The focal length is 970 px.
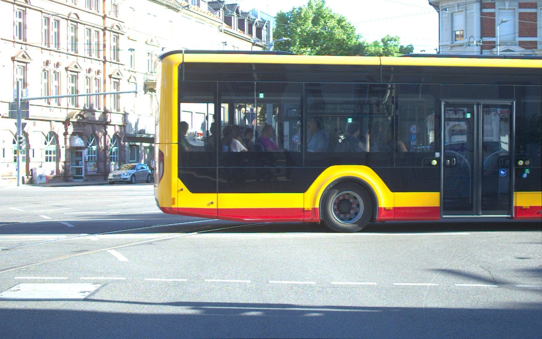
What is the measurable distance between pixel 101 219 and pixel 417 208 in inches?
265

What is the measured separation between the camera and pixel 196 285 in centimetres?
1040

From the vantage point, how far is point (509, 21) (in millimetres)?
57606

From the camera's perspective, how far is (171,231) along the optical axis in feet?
56.8

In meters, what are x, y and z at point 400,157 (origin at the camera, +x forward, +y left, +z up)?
(17.32, -2.35, 0.16)

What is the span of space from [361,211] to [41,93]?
49105 mm

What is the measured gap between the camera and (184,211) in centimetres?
1685

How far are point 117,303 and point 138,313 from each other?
44 centimetres

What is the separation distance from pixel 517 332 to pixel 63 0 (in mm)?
61561

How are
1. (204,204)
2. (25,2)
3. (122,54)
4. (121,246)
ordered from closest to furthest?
(121,246), (204,204), (25,2), (122,54)

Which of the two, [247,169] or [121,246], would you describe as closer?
[121,246]

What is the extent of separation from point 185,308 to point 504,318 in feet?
9.65

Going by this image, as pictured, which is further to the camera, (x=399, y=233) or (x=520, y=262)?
(x=399, y=233)

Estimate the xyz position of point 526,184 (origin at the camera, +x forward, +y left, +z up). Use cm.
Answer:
(1768, -469, -34)

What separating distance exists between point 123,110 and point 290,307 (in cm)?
6640

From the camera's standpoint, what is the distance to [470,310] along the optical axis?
30.6 feet

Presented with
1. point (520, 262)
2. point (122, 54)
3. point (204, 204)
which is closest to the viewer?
point (520, 262)

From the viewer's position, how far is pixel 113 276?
1119 centimetres

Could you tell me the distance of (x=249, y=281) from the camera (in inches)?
435

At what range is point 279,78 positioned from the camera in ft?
55.8

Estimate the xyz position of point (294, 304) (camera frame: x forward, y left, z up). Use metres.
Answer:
(9.50, -0.25, -1.35)

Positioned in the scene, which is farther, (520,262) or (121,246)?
(121,246)

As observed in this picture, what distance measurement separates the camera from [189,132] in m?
18.3
